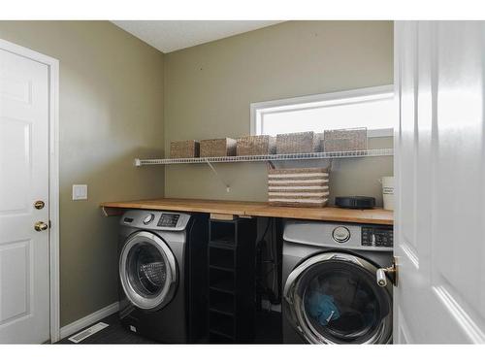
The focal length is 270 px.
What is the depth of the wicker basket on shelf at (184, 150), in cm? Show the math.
Opposite edges: (169, 149), (199, 149)
Physical span: about 28.3 cm
Apparent span = 199 - 169 = 30 px
Depth = focal length * physical span / apparent span = 270 * 28.3 / 30 = 254.7 cm
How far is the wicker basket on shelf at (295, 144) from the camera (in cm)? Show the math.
Opposite edges: (275, 144), (319, 141)
Physical span: about 34.2 cm
Apparent span = sqrt((319 - 275)^2 + (144 - 141)^2) = 44 px
Depth = focal length * physical span / apparent span = 270 * 34.2 / 44 = 209.9 cm
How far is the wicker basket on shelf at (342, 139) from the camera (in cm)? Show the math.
Opposite edges: (323, 141), (367, 139)
Physical span: about 31.8 cm
Apparent span = sqrt((367 - 323)^2 + (141 - 139)^2) = 44 px
Depth = focal length * physical span / apparent span = 270 * 31.8 / 44 = 195.1 cm
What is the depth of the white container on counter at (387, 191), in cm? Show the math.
Opposite edges: (387, 176), (388, 210)
Physical span: about 23.4 cm
Apparent span = sqrt((388 - 387)^2 + (210 - 176)^2) = 34 px
Depth = focal length * physical span / apparent span = 270 * 23.4 / 34 = 185.8 cm
